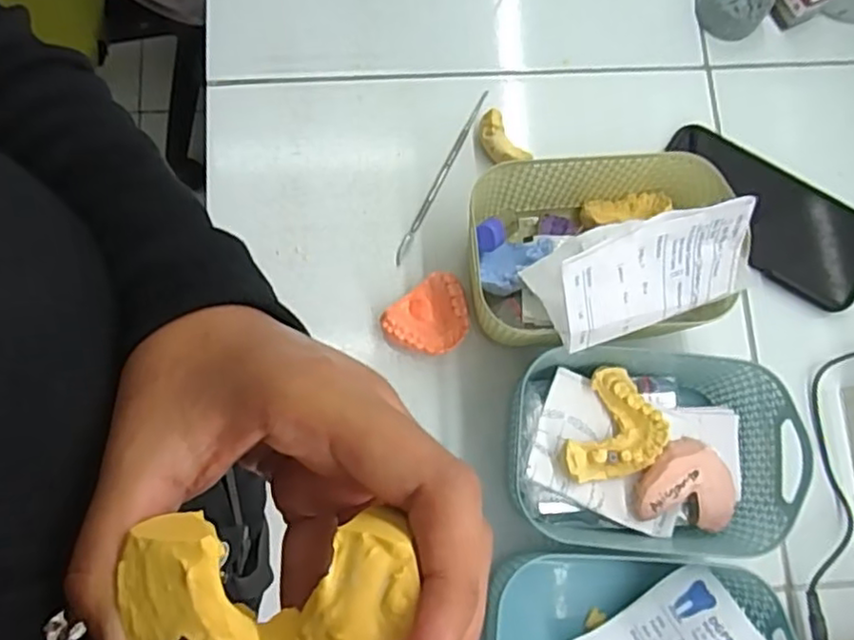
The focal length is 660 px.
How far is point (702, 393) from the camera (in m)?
0.39
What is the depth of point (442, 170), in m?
0.50
